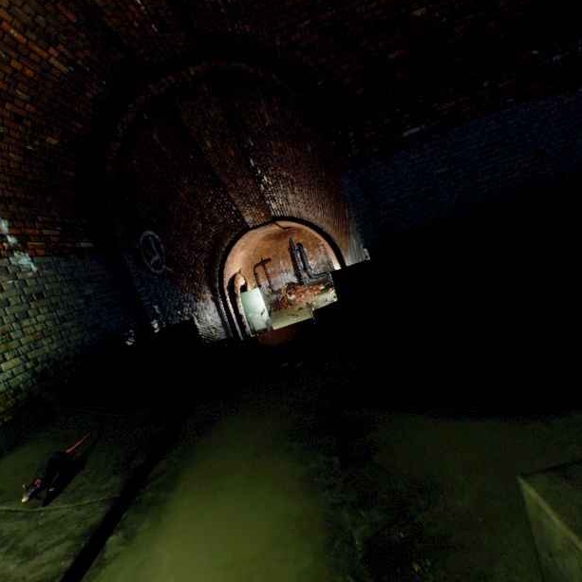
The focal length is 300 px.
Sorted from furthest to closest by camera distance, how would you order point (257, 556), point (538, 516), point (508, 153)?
point (508, 153), point (257, 556), point (538, 516)

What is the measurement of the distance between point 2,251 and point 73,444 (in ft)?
7.75

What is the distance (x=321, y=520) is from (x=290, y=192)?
8.19 meters

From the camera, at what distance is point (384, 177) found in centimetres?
515

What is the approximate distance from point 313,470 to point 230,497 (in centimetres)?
59

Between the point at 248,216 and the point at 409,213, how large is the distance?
559 centimetres

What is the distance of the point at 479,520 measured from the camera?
3.98ft

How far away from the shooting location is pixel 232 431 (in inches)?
110

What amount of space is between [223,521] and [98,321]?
3.90m

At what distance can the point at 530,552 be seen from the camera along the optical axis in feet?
3.45

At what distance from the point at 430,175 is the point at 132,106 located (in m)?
5.13

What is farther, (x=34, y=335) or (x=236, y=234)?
(x=236, y=234)

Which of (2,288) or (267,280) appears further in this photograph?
(267,280)

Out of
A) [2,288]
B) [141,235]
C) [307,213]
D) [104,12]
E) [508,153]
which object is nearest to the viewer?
[2,288]

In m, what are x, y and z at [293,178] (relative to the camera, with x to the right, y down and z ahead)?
(0.07, -2.98, 8.05)

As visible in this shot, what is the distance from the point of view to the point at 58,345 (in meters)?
3.82

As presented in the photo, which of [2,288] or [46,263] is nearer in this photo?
[2,288]

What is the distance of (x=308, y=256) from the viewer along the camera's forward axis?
20.1 meters

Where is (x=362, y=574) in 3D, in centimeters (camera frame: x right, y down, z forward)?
(28, 113, 121)

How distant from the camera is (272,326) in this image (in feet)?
50.4

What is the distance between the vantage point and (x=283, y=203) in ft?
30.8

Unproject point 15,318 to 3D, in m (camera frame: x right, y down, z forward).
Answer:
(-3.11, 0.30, 3.40)

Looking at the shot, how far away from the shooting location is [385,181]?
5.16m
